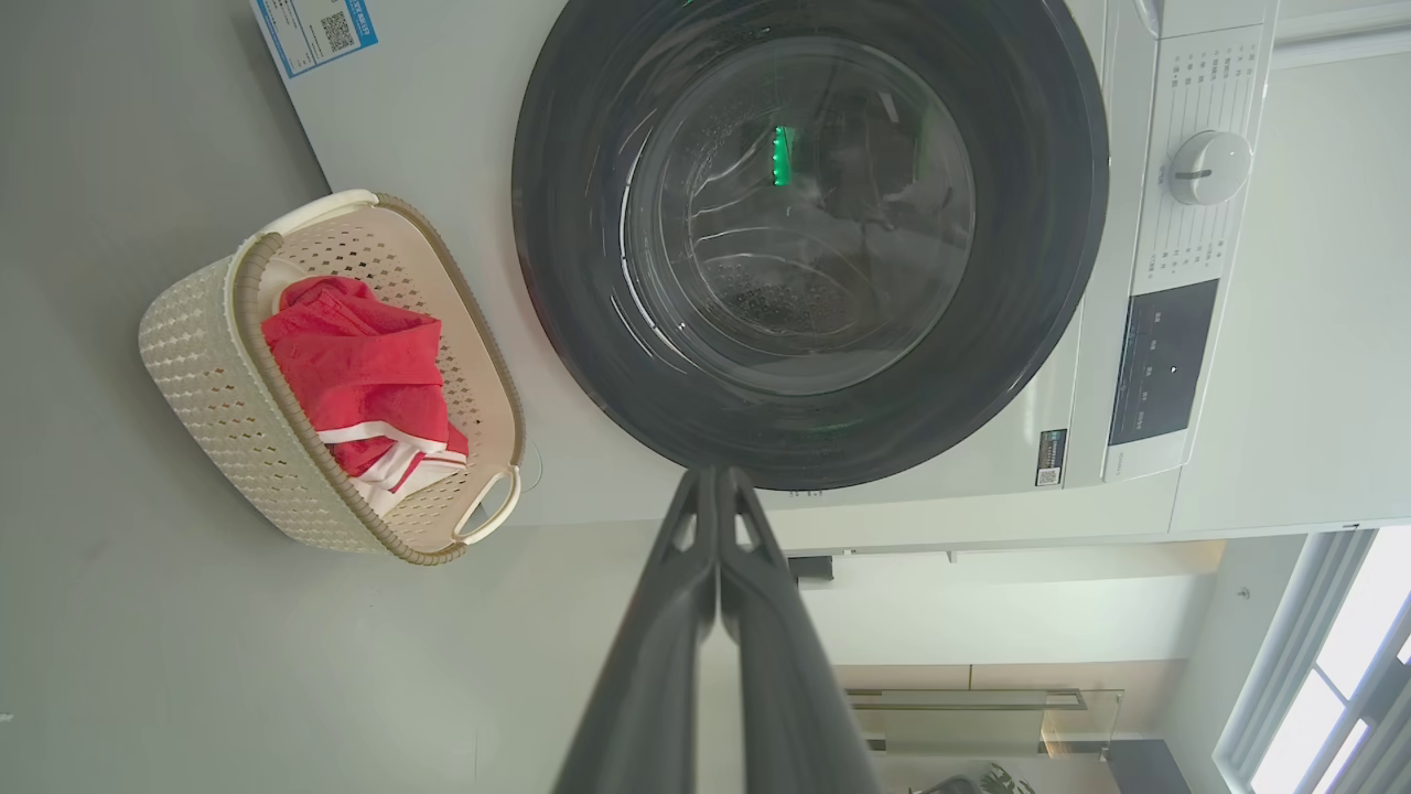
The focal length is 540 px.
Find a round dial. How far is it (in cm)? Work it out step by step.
Position in the image: (1208, 168)
Opposite edges: (1169, 165), (1249, 171)
Apparent size = √((1249 − 1169)² + (171 − 165)²) = 80 px
Real size ≈ 6.2 cm
Distance = focal length × real size ÷ apparent size = 540 × 6.2 ÷ 80 = 41.9 cm
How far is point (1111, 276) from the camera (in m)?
0.47
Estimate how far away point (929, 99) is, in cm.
42.3
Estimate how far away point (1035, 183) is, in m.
0.41
